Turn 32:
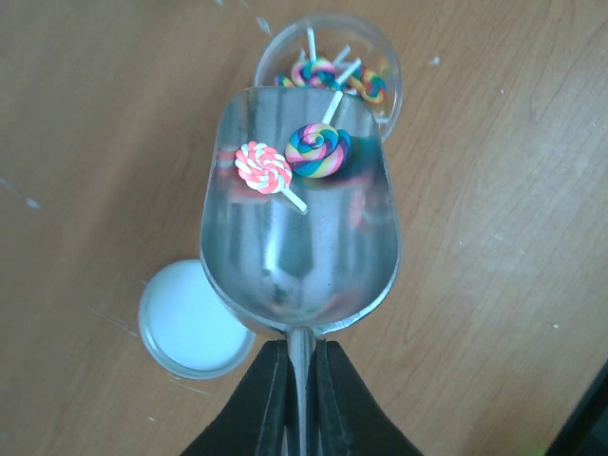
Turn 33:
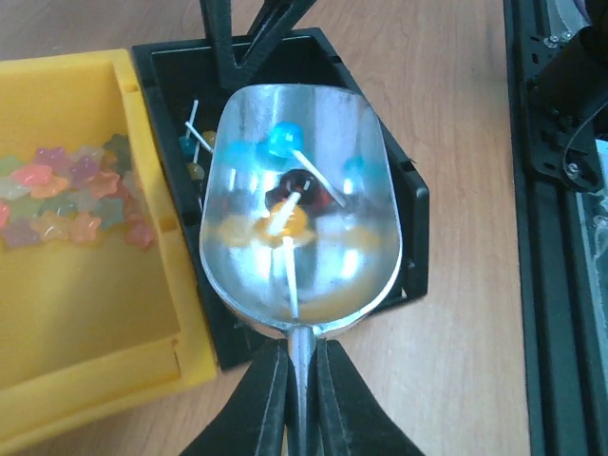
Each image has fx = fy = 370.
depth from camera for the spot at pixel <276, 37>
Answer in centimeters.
22.1 centimeters
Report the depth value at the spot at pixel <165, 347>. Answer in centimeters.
15.9 centimeters
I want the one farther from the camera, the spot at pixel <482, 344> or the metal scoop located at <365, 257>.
The spot at pixel <482, 344>
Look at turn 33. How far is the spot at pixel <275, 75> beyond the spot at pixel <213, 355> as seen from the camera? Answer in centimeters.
9.6 centimeters
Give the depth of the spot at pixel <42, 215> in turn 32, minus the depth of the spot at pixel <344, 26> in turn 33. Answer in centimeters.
-9.5 centimeters
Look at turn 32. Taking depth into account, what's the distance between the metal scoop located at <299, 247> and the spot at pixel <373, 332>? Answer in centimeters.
16.6 centimeters
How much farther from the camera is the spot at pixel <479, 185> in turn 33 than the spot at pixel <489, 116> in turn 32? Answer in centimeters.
6.0 centimeters
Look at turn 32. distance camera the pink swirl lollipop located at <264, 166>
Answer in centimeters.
13.0 centimeters
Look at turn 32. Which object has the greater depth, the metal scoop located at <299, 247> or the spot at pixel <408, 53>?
The spot at pixel <408, 53>
